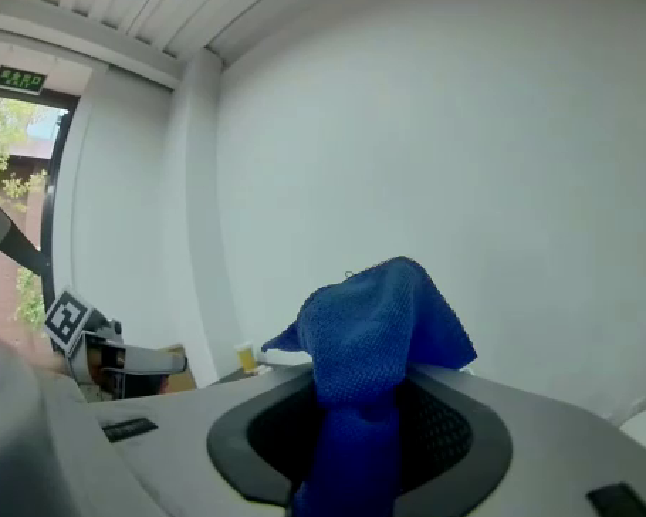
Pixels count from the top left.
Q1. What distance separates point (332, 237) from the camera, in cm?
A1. 105.4 cm.

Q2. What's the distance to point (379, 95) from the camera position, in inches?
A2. 35.1 in.

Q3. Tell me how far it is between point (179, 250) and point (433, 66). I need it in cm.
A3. 184.8 cm.

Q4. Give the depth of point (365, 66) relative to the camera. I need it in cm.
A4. 91.4 cm.

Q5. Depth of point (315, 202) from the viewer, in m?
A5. 1.090 m.

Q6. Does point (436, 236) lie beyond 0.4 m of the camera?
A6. Yep.

